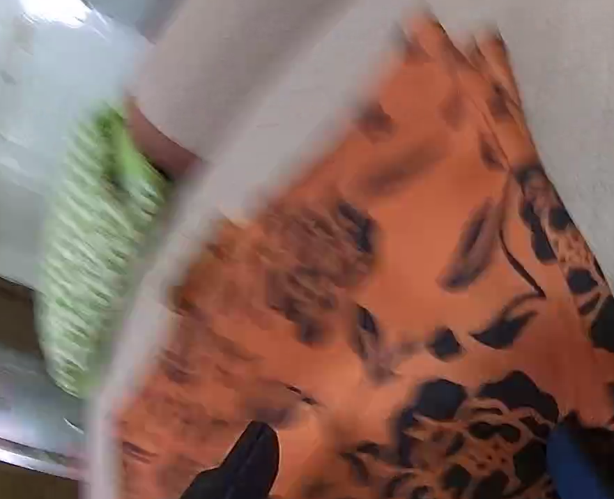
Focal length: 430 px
Q1. Is the point at [593, 384] less than 4 cm away from where the picture was taken?
A: No
B: Yes
A1. A: No

Q2. Is the green pillow seen at [101, 242] less than 100 cm away from where the picture was taken?
A: Yes
B: No
A2. A: Yes

Q3. Is the point at [463, 456] less than 6.7 cm away from where the picture was taken?
A: Yes
B: No
A3. B: No

Q4. Is the point at [106, 354] less than 30 cm away from where the picture was taken?
A: No
B: Yes
A4. A: No

Q5. Is the point at [256, 58] less than 32 cm away from where the picture was taken?
A: No
B: Yes
A5. A: No

Q6. Is the point at [594, 49] less than 20 cm away from where the picture was taken?
A: Yes
B: No
A6. A: Yes

